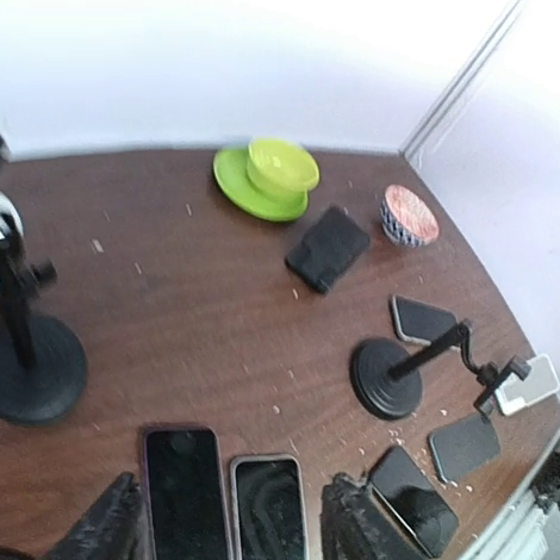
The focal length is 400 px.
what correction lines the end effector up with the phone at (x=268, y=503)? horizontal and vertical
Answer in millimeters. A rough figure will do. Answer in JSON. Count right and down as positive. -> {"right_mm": 34, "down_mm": 245}
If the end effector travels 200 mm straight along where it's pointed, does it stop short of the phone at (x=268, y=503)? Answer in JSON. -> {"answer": false}
